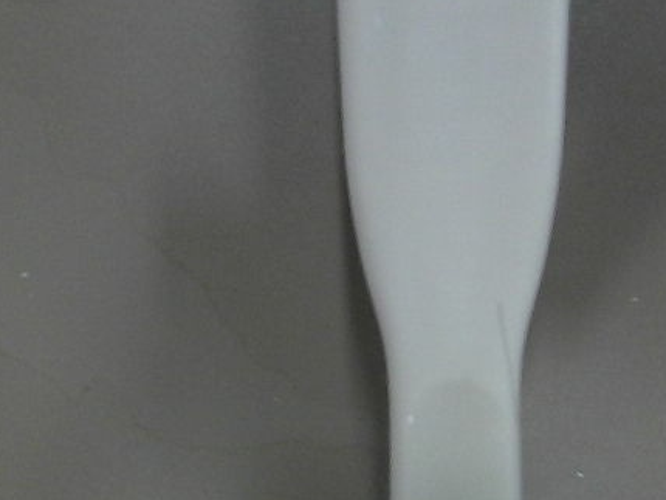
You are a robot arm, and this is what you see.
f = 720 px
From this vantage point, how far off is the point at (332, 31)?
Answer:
The camera is 19.1 centimeters from the point at (332, 31).
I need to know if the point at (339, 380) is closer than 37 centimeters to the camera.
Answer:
Yes
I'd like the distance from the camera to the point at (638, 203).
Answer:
Around 19.2 centimeters.
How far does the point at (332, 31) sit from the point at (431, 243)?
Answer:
Straight line: 7.1 centimeters.
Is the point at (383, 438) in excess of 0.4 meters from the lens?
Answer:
No
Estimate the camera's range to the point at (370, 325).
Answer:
Its depth is about 20.5 centimeters.
